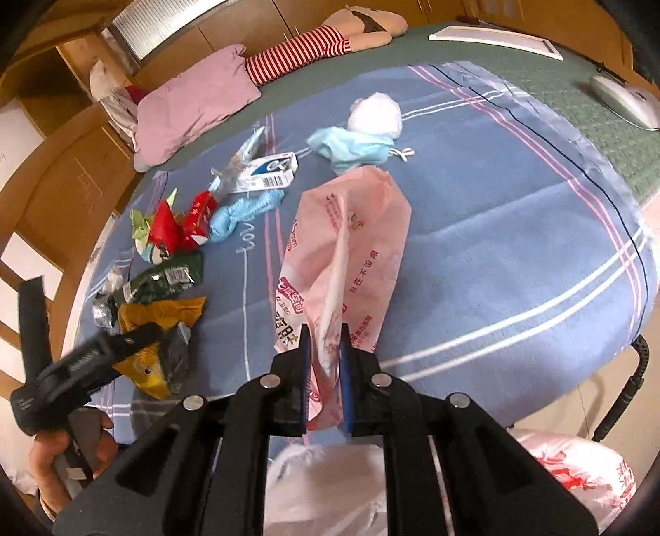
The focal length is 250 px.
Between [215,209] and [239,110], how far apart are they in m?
0.590

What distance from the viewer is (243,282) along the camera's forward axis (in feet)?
0.823

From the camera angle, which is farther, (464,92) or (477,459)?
(464,92)

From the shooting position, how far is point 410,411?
0.060 metres

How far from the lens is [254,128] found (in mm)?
498

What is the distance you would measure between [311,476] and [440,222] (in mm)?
210

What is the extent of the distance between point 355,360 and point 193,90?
102.3 cm

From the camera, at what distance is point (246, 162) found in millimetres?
336

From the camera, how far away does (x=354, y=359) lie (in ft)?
0.295

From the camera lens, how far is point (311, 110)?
1.421 ft

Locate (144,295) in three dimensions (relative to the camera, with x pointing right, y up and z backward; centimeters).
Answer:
(-22.2, -3.4, -24.9)

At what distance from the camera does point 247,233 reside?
291mm

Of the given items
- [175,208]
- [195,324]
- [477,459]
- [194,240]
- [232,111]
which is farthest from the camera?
[232,111]

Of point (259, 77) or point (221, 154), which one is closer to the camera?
point (221, 154)

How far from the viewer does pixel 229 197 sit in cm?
35.9

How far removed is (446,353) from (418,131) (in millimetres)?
271

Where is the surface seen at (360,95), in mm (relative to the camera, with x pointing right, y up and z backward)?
(63, 329, -400)

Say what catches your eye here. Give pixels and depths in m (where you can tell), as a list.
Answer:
- pink pillow [194, 106]: 0.655 m
- striped soft toy [313, 45]
- light-blue mask [350, 144]: 0.233 m
- white plastic bag [331, 487]
- white box [268, 170]: 0.312 m
- chip bag [160, 313]: 0.215 m
